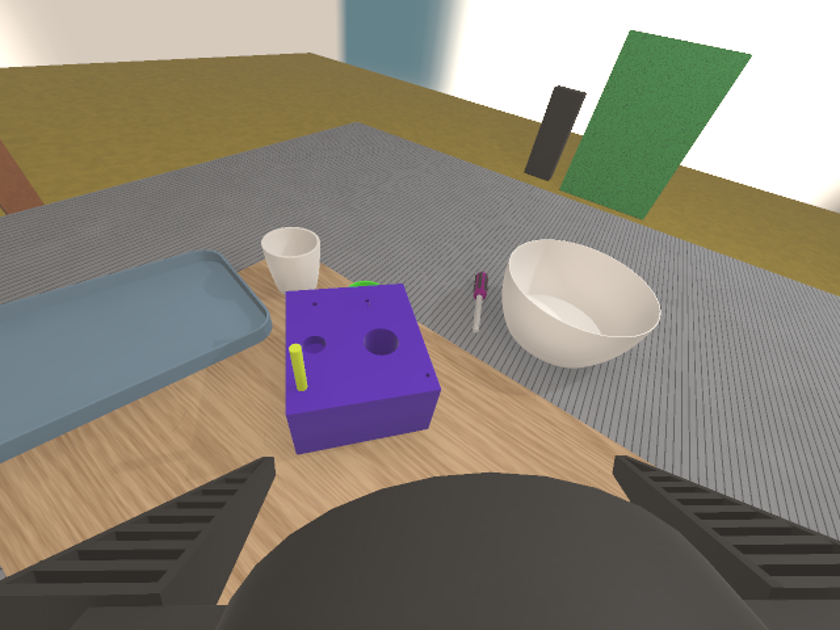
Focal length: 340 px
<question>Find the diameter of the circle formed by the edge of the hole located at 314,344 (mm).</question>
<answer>~22 mm</answer>
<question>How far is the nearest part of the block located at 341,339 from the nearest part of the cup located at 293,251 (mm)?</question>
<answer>~68 mm</answer>
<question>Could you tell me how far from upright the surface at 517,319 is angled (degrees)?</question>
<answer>~14 degrees</answer>
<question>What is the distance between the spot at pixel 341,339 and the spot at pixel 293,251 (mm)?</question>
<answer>~222 mm</answer>
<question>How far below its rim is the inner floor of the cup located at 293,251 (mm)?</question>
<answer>~68 mm</answer>
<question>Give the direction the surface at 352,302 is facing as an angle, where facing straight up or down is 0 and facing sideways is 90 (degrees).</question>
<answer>~0 degrees</answer>
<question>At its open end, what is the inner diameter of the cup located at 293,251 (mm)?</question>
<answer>~66 mm</answer>
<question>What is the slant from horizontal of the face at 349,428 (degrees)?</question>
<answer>~90 degrees</answer>
